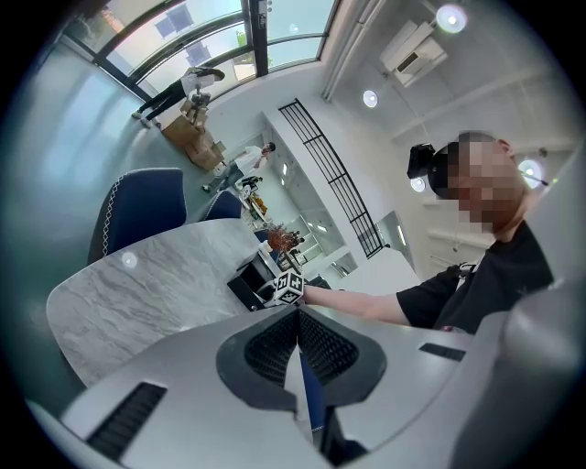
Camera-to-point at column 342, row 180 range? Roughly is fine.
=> 13 feet.
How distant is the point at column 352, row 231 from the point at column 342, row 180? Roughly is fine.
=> 5 feet.
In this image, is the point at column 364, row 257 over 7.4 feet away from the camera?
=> Yep.
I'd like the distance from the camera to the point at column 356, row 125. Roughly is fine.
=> 12 feet.
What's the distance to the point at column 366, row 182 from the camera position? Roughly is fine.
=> 13 feet.
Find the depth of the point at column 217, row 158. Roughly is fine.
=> 10 feet.
